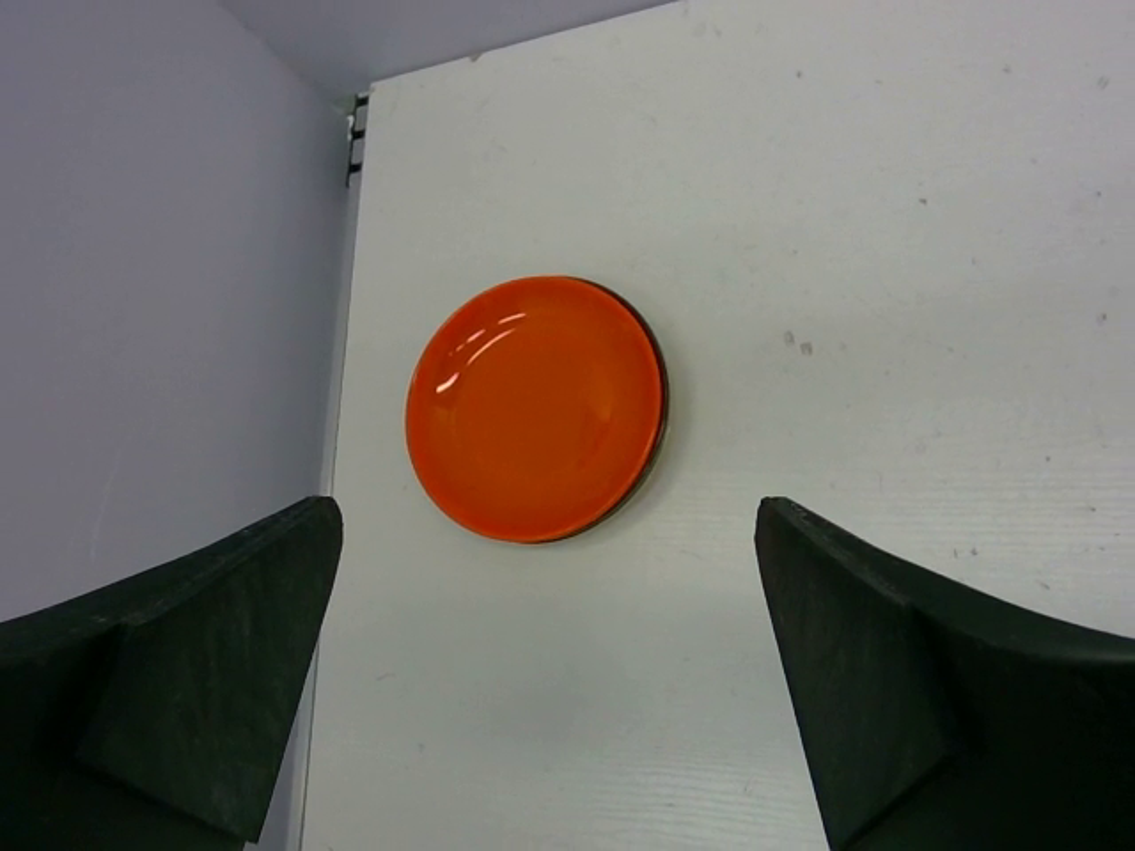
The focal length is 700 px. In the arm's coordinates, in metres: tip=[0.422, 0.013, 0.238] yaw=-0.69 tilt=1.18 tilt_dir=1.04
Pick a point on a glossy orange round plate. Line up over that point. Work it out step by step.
Glossy orange round plate: pixel (532, 406)
Going straight down, the gripper lands at: (722, 574)
Gap right in the picture ~ -0.101 m
Gap up in the picture ~ 0.099 m
Picture right, in the arm's axes = (cos(yaw), sin(yaw)) = (cos(-0.69), sin(-0.69)) = (0.771, -0.637)
Picture up, in the arm's axes = (-sin(yaw), cos(yaw)) = (0.637, 0.771)
Move = gap right * picture right + gap up * picture up = -0.101 * (0.771, -0.637) + 0.099 * (0.637, 0.771) = (-0.015, 0.141) m
Goal = tip + move = (0.422, 0.013) + (-0.015, 0.141) = (0.407, 0.154) m
Length of the move = sqrt((-0.015)**2 + 0.141**2) = 0.142 m
Lined up already (within 0.02 m)? 0.142 >= 0.02, so no
